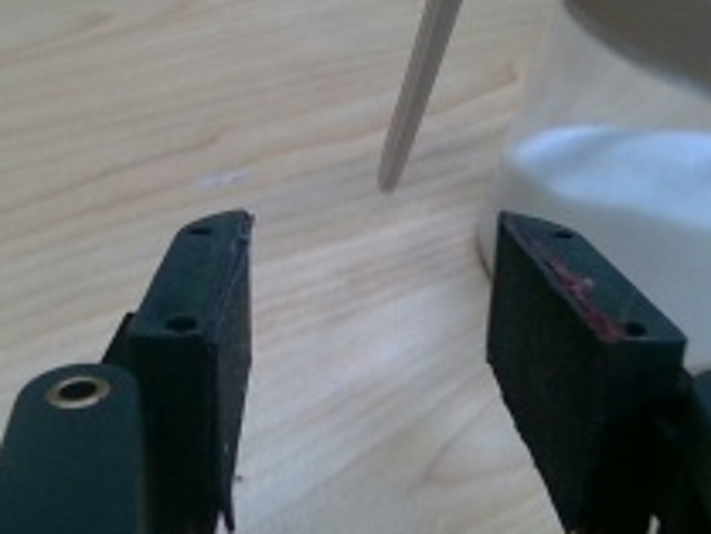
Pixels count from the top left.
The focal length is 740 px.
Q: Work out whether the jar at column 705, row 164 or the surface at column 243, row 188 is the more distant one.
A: The surface at column 243, row 188.
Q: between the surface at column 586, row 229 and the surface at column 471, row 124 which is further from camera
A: The more distant is the surface at column 471, row 124.
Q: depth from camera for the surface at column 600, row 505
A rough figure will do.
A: Looks like 8 centimetres.
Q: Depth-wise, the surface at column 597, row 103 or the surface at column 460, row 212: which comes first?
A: Closer: the surface at column 597, row 103
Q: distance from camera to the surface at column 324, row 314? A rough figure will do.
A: Estimated at 19 centimetres.
